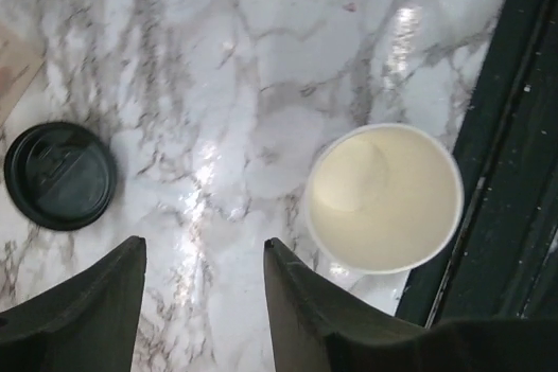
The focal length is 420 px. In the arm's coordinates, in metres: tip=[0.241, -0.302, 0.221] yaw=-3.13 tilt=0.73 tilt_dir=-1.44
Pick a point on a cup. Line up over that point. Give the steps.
Cup: pixel (384, 189)
Going straight down, the gripper lands at: (241, 180)
Offset right in the image ≈ 0.118 m
Offset up in the image ≈ -0.006 m
Image right, in the arm's axes = (cos(yaw), sin(yaw)) = (cos(-3.13), sin(-3.13)) = (-1.000, -0.012)
Image up, in the arm's axes = (-sin(yaw), cos(yaw)) = (0.012, -1.000)
Move = offset right × image right + offset up × image up = 0.118 × (-1.000, -0.012) + (-0.006) × (0.012, -1.000) = (-0.118, 0.005) m
Goal = tip + move = (0.241, -0.302) + (-0.118, 0.005) = (0.123, -0.297) m
Distance to move = √((-0.118)² + 0.005²) = 0.118 m
Lined up already (within 0.02 m)? 0.118 ≥ 0.02, so no
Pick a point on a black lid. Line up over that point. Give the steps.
Black lid: pixel (59, 167)
Going straight down, the gripper lands at: (241, 180)
Offset right in the image ≈ -0.153 m
Offset up in the image ≈ 0.012 m
Image right, in the arm's axes = (cos(yaw), sin(yaw)) = (cos(-3.13), sin(-3.13)) = (-1.000, -0.012)
Image up, in the arm's axes = (-sin(yaw), cos(yaw)) = (0.012, -1.000)
Move = offset right × image right + offset up × image up = -0.153 × (-1.000, -0.012) + 0.012 × (0.012, -1.000) = (0.153, -0.010) m
Goal = tip + move = (0.241, -0.302) + (0.153, -0.010) = (0.394, -0.312) m
Distance to move = √(0.153² + (-0.010)²) = 0.153 m
Lined up already (within 0.02 m)? 0.153 ≥ 0.02, so no
